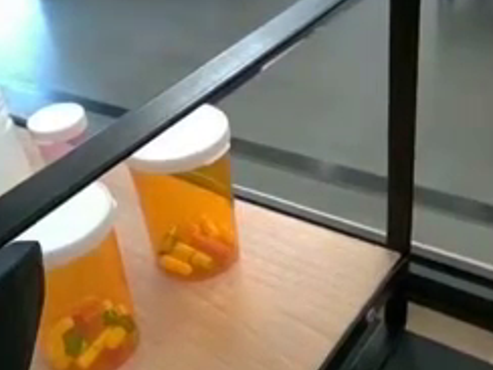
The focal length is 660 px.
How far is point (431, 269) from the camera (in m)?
0.329
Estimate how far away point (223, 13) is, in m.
3.058
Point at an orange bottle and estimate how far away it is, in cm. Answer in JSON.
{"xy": [89, 336], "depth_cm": 24.7}
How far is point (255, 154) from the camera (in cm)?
202.1
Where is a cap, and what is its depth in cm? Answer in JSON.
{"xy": [192, 144], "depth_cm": 25.9}
